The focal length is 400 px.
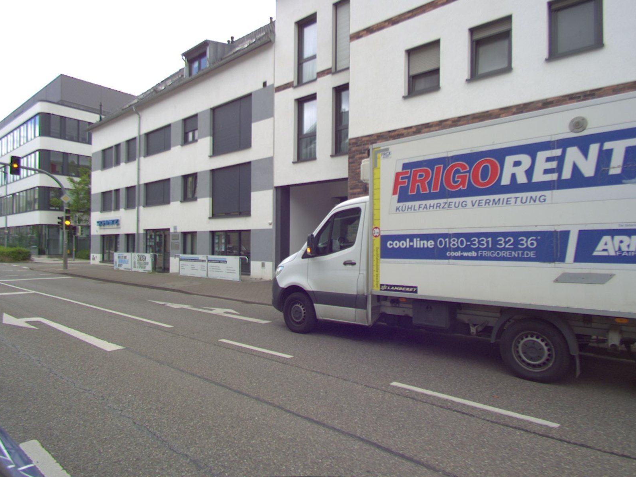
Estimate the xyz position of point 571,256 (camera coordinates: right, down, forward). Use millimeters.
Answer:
(2616, 186, 4180)

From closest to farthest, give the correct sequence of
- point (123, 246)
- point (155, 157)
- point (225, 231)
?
point (225, 231) → point (155, 157) → point (123, 246)

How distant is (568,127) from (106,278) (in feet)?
59.3

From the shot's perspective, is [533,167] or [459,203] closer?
[533,167]

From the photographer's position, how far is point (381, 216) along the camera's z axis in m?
5.66

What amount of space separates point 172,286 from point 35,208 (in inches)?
1432

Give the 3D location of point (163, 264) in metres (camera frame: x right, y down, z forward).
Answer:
(-9.22, 1.50, 23.32)

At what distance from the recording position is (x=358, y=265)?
6048mm

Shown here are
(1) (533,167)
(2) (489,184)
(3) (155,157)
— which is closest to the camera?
(1) (533,167)

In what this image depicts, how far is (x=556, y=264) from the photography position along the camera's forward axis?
4250 mm

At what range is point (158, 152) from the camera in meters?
21.6

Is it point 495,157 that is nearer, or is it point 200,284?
point 495,157

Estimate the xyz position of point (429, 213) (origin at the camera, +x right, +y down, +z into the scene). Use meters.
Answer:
(1.45, -0.31, 5.22)

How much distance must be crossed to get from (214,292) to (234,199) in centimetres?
563

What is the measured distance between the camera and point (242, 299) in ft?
36.4

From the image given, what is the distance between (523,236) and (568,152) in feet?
3.14

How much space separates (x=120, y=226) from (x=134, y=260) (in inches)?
202

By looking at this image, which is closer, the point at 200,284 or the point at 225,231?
the point at 200,284

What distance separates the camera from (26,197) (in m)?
42.4

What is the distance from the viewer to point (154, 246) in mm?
21719

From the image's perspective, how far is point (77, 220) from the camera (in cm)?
3657

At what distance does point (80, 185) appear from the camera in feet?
120

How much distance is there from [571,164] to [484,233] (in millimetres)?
1111
